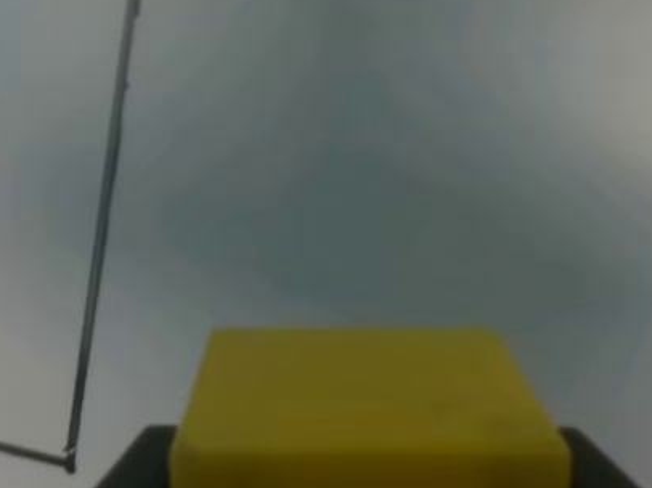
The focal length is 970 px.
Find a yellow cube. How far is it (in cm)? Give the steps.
Pixel: (355, 467)
Edge pixels: (171, 467), (569, 467)
Span in the image = 569 - 171 = 398 px
Actual span ≈ 4.2 cm
Depth = focal length * actual span / span in the image = 970 * 4.2 / 398 = 10.2 cm
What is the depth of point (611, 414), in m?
0.225
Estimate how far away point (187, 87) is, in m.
0.227
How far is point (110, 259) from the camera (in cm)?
24.1
